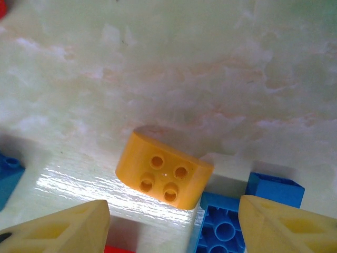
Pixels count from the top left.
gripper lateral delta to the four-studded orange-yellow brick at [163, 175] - left 6 millimeters
